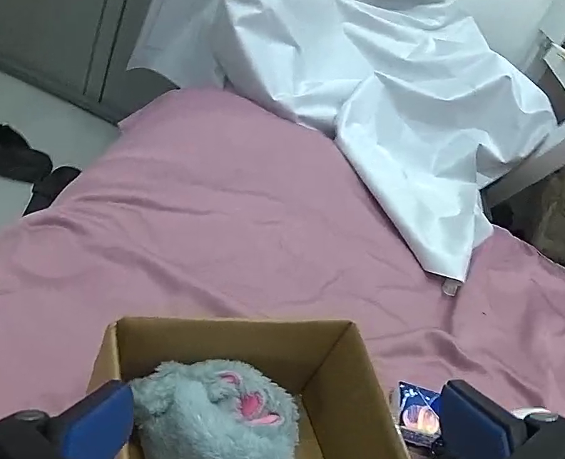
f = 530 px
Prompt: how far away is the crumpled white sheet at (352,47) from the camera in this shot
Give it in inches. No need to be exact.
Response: I'd estimate 31 in.

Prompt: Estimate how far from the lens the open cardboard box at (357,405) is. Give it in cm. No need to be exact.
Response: The camera is 32 cm from the open cardboard box at (357,405).

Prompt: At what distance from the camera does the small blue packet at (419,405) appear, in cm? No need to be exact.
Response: Depth: 40 cm.

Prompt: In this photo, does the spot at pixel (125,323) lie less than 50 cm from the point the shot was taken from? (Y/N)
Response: Y.

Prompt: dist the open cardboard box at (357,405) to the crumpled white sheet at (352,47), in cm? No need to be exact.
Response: Around 61 cm, point to point.

